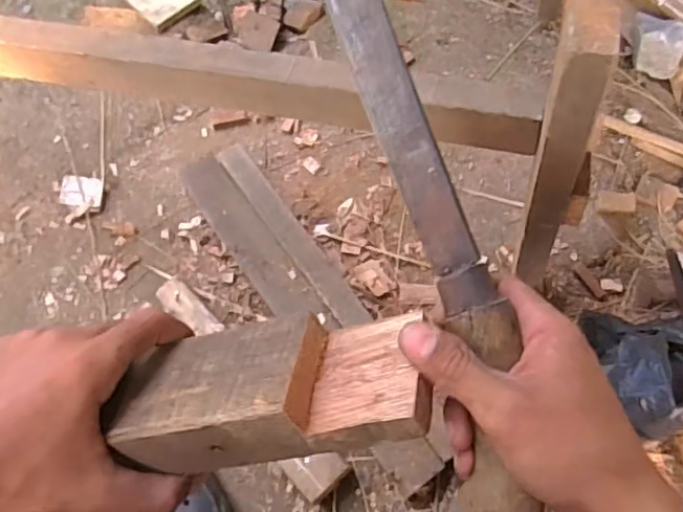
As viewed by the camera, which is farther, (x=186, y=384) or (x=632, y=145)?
(x=632, y=145)

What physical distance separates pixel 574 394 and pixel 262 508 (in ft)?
1.997

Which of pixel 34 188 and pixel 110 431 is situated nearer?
pixel 110 431

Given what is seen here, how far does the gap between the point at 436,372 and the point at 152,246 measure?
72.7 centimetres

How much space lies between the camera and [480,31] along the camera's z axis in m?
1.018

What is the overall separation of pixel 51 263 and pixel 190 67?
1.432 feet

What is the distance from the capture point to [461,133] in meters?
0.577

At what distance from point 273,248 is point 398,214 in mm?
189

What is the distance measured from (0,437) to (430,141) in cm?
24.1

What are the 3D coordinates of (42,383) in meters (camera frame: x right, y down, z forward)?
(-0.139, 0.061, 0.311)

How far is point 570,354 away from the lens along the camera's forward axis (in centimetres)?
26.0

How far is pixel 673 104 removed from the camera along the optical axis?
916mm

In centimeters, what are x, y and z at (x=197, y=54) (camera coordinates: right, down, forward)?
(-14.3, -20.7, 65.1)

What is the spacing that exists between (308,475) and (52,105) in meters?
0.729

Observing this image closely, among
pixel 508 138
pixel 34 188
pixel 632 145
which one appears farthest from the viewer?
pixel 34 188

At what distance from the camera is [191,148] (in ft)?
3.254

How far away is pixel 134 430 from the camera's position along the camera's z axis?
1.024ft

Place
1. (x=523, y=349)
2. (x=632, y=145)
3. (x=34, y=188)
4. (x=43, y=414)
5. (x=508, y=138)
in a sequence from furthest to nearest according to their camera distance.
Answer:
(x=34, y=188), (x=632, y=145), (x=508, y=138), (x=43, y=414), (x=523, y=349)

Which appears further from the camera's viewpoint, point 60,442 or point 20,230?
point 20,230

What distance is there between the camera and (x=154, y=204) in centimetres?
95.4

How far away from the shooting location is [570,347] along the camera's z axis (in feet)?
0.860

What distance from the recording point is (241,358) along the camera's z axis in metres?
0.315

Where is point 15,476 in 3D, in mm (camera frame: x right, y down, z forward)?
(-145, 100, 297)
